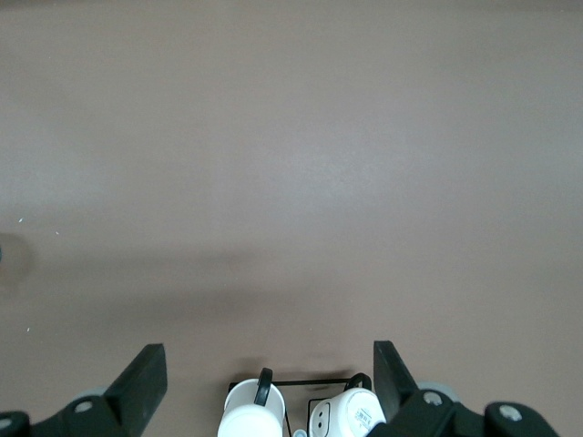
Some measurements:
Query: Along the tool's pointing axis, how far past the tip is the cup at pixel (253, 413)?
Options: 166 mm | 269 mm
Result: 269 mm
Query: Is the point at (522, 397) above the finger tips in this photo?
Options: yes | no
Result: no
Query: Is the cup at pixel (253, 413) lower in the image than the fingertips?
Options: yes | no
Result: yes
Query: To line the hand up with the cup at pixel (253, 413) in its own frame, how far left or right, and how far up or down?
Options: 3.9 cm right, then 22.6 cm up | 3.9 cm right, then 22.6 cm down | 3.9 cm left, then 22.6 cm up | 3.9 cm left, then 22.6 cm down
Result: 3.9 cm left, then 22.6 cm down
